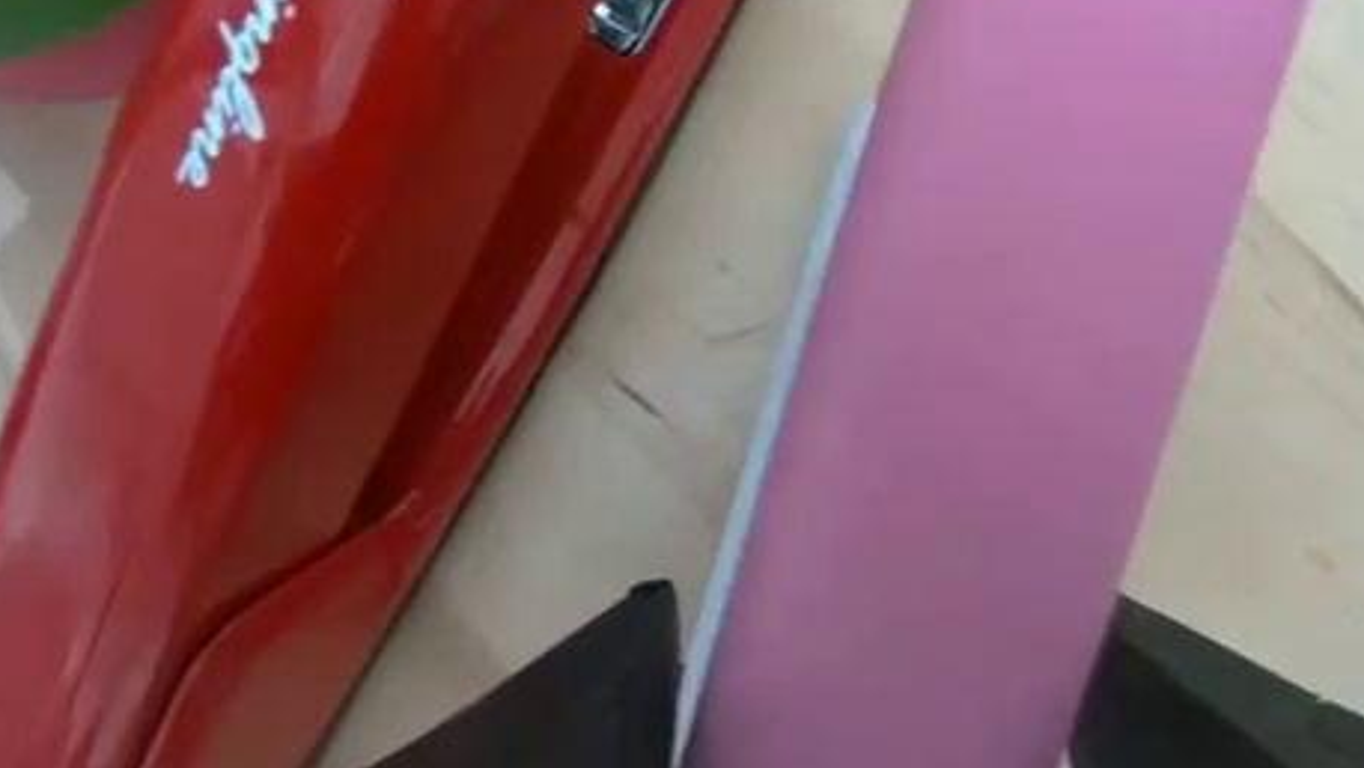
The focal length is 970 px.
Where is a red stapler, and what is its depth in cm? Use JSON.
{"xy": [406, 105], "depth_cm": 9.8}
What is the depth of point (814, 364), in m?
0.082
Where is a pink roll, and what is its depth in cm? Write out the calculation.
Pixel: (1100, 31)
Endpoints: (794, 389), (1145, 501)
Apparent size = √((1145 − 794)² + (501 − 389)²) = 368 px
True size ≈ 3.1 cm
Depth = focal length × true size / apparent size = 970 × 3.1 / 368 = 8.2 cm
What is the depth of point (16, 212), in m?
0.164
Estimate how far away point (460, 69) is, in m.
0.100
